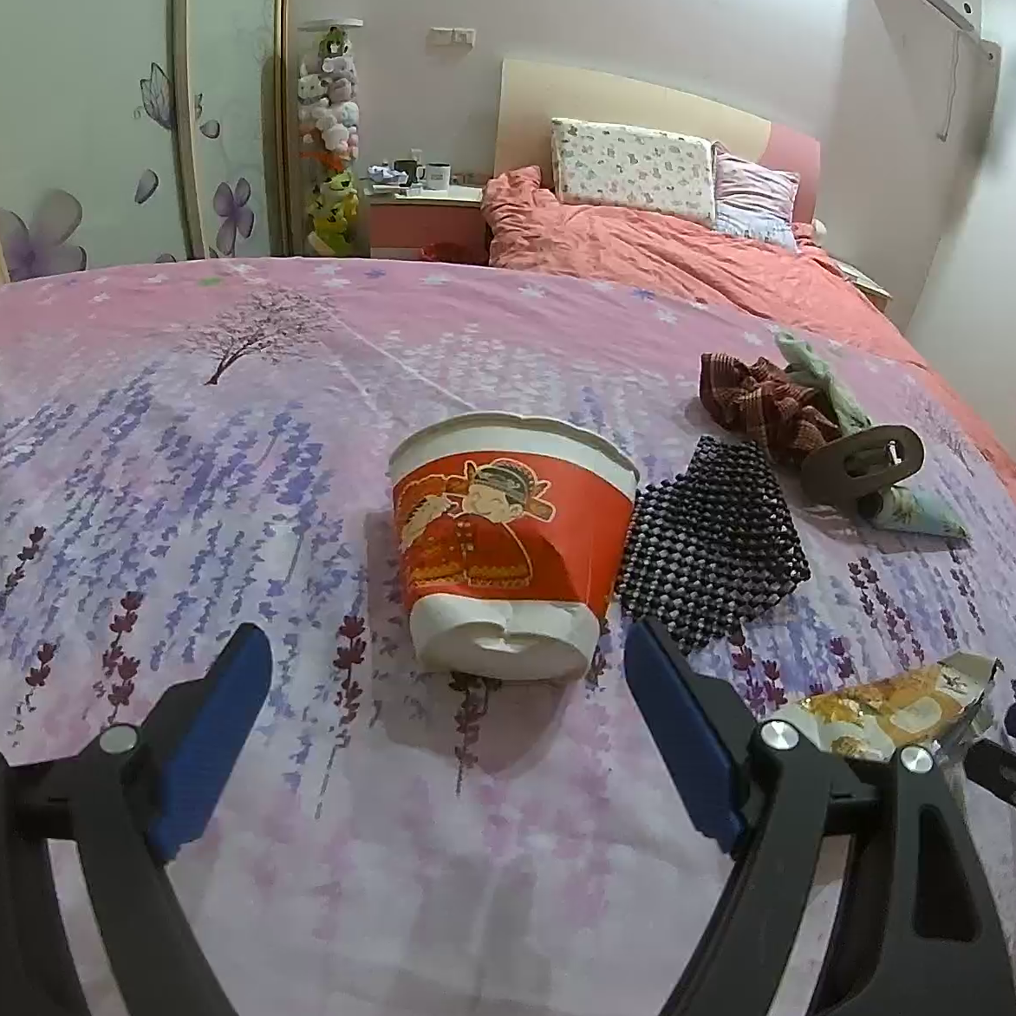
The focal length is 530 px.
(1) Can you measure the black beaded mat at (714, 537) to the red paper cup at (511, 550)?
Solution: My estimate is 11.0 centimetres.
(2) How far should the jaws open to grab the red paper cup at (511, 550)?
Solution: I'd put it at 7.4 centimetres.
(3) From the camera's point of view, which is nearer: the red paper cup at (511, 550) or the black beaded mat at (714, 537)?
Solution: I'd say the red paper cup.
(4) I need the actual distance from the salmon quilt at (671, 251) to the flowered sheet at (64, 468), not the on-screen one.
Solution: Around 163.3 centimetres, point to point.
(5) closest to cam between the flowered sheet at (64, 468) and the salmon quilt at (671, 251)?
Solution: The flowered sheet sits closer.
